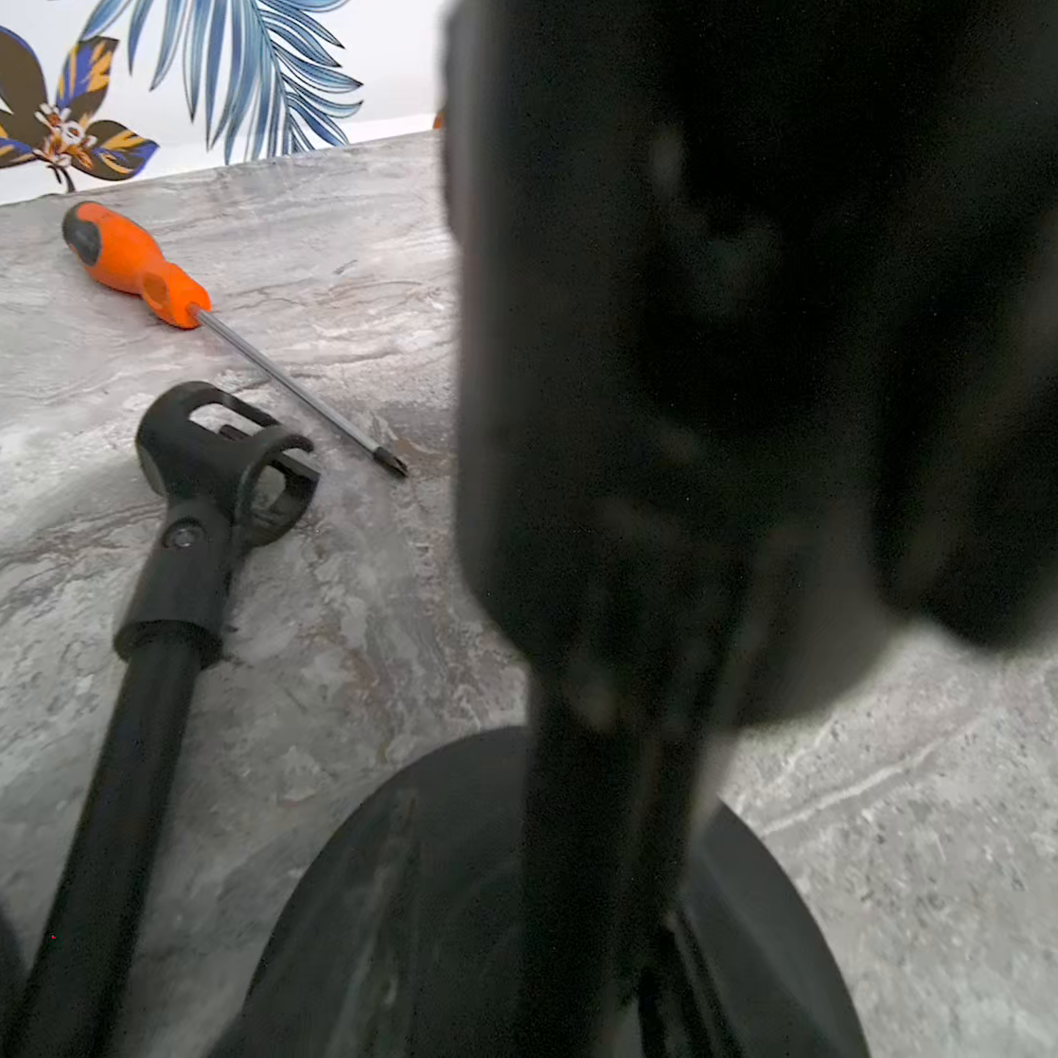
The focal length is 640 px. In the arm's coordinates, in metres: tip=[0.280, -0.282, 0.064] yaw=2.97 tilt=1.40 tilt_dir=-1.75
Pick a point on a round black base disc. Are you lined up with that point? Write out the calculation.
Round black base disc: at (347, 969)
Going straight down, the gripper lands at: (507, 964)
Gap right in the image ≈ -0.019 m
Gap up in the image ≈ -0.025 m
Image right, in the arm's axes = (cos(yaw), sin(yaw)) = (cos(2.97), sin(2.97)) = (-0.985, 0.171)
Image up, in the arm's axes = (-sin(yaw), cos(yaw)) = (-0.171, -0.985)
Move = gap right · image right + gap up · image up = -0.019 · (-0.985, 0.171) + (-0.025) · (-0.171, -0.985) = (0.023, 0.021) m
New position = tip + move = (0.280, -0.282) + (0.023, 0.021) = (0.303, -0.261) m
Distance to move = √(0.023² + 0.021²) = 0.031 m
Lined up (within 0.02 m)? 0.031 ≥ 0.02, so no
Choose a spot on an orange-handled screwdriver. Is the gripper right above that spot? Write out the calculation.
Orange-handled screwdriver: at (114, 247)
Going straight down, the gripper lands at: (507, 964)
Gap right in the image ≈ -0.198 m
Gap up in the image ≈ 0.256 m
Image right, in the arm's axes = (cos(yaw), sin(yaw)) = (cos(2.97), sin(2.97)) = (-0.985, 0.171)
Image up, in the arm's axes = (-sin(yaw), cos(yaw)) = (-0.171, -0.985)
Move = gap right · image right + gap up · image up = -0.198 · (-0.985, 0.171) + 0.256 · (-0.171, -0.985) = (0.151, -0.286) m
New position = tip + move = (0.280, -0.282) + (0.151, -0.286) = (0.431, -0.568) m
Distance to move = √(0.151² + (-0.286)²) = 0.323 m
Lined up (within 0.02 m)? 0.323 ≥ 0.02, so no
